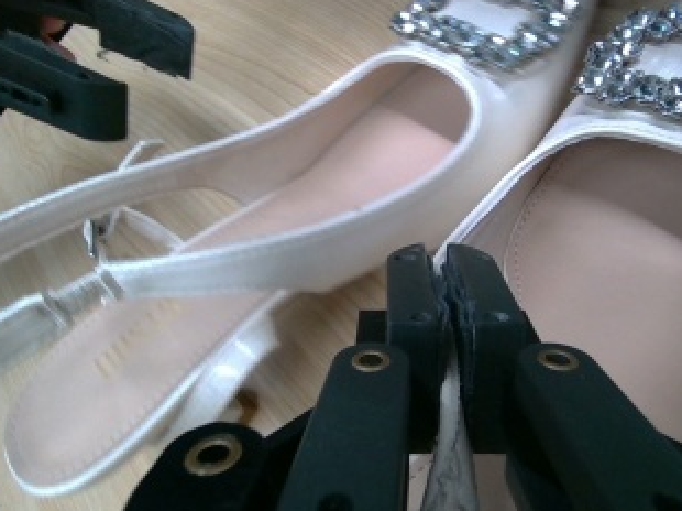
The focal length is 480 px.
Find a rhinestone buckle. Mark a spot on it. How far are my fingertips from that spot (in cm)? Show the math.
Where the fingertips would meet: at (434, 287), depth ≈ 11.2 cm
Rhinestone buckle: at (493, 51), depth ≈ 14.1 cm
Forward = object depth − fingertip depth = 14.1 − 11.2 = 2.9 cm
Right of the fingertips ≈ 2.0 cm
Down from the fingertips ≈ -6.8 cm
Straight-line distance = √(forward² + right² + down²) = √(2.9² + 2.0² + (-6.8)²) = 7.7 cm
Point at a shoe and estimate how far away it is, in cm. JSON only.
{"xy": [357, 177], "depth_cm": 18.2}
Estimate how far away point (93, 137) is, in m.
0.159
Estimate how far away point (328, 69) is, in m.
0.238
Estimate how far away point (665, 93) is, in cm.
11.4
